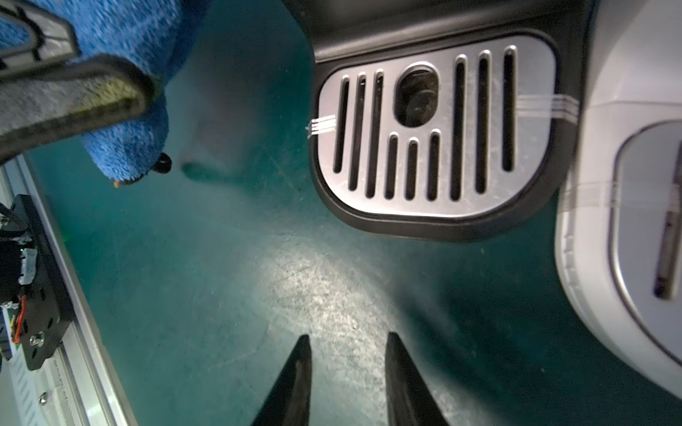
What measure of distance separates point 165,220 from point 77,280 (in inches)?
5.24

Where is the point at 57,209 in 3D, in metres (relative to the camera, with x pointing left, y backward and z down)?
(0.322, -0.299, -0.004)

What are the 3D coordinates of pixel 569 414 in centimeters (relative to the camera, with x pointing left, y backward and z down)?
(-8.8, -10.2, 7.2)

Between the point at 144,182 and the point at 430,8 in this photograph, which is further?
the point at 144,182

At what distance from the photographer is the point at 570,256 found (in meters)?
0.098

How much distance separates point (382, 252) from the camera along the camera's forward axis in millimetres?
141

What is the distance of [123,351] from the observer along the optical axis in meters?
0.217

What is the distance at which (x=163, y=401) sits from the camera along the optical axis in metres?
0.190

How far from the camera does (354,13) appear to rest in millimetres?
127

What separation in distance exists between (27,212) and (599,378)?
508mm

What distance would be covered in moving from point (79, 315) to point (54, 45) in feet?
0.819

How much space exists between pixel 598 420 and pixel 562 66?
0.410ft

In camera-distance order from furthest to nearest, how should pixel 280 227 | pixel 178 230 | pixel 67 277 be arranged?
pixel 67 277
pixel 178 230
pixel 280 227

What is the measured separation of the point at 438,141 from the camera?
4.62 inches

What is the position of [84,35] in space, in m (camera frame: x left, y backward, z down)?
(0.100, -0.102, -0.065)

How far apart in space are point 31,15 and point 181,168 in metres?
0.127

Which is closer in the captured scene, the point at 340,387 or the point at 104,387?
the point at 340,387

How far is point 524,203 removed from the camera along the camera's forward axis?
0.101 meters

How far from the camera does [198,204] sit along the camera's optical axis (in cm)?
20.4

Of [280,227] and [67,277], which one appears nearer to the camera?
[280,227]

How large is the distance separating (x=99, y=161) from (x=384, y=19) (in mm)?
149

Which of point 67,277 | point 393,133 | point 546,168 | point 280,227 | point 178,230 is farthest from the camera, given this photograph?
point 67,277

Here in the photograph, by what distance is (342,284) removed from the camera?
14.7 cm
